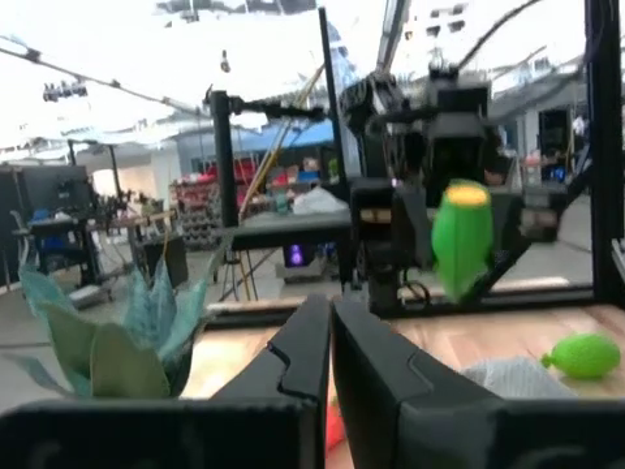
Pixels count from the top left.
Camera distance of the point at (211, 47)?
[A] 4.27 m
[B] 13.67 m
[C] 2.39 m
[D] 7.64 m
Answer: [A] 4.27 m
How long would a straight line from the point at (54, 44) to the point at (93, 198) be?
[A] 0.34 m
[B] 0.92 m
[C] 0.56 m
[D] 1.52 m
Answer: [D] 1.52 m
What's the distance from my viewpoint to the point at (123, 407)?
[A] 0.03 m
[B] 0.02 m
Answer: [A] 0.03 m
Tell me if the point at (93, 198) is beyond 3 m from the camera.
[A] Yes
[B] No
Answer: [A] Yes
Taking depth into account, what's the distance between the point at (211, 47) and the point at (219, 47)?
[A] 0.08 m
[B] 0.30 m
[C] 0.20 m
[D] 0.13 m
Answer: [A] 0.08 m
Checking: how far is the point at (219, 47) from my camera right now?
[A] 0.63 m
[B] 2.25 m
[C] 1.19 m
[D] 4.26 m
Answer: [D] 4.26 m
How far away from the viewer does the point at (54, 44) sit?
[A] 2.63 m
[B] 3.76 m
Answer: [B] 3.76 m
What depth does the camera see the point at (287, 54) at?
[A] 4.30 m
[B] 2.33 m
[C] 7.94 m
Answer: [A] 4.30 m
